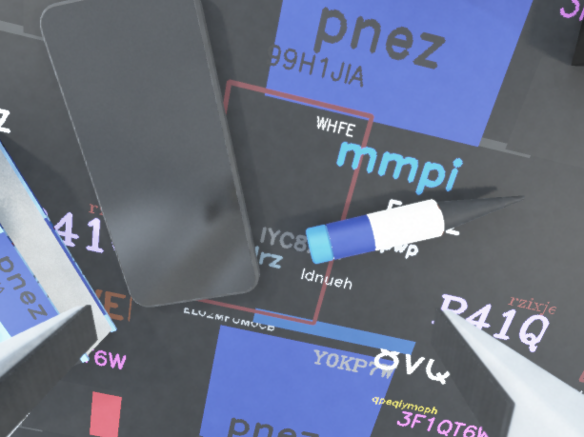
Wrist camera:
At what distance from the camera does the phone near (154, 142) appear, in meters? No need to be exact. 0.16 meters
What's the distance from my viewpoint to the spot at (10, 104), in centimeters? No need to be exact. 16 centimeters
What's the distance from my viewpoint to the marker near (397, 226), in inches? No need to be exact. 6 inches
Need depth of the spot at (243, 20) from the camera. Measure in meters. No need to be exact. 0.15 meters
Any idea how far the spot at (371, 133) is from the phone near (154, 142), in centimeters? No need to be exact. 11 centimeters
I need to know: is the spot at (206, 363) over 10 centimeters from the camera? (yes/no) yes
